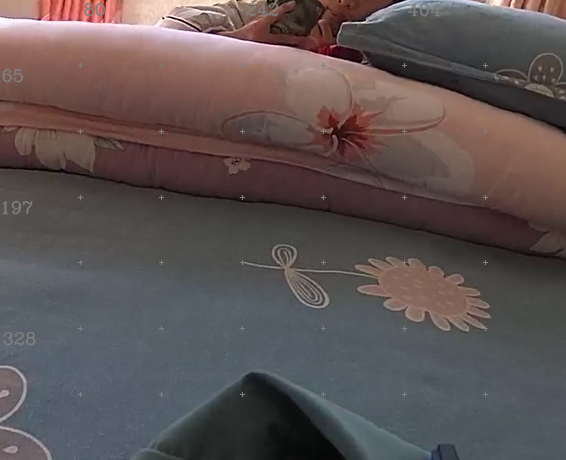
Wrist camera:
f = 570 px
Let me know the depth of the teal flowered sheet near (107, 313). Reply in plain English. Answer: Somewhere near 46.5 cm.
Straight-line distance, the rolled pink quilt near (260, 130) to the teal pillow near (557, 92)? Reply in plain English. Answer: They're about 42.2 cm apart.
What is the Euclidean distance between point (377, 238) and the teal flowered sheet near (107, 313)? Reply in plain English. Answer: Straight line: 35.3 cm.
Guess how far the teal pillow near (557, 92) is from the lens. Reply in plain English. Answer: The camera is 73.6 cm from the teal pillow near (557, 92).
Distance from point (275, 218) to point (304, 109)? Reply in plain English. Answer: Roughly 13.9 cm in a straight line.
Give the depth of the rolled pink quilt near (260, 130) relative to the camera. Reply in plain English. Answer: I'd say 69.4 cm.
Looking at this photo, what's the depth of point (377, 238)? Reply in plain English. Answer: Somewhere near 69.2 cm.
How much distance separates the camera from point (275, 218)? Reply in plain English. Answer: 70.8 cm or so.
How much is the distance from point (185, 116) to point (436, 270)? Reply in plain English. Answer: I get 36.4 cm.
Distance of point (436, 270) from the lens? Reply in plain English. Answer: 63.8 cm, roughly.
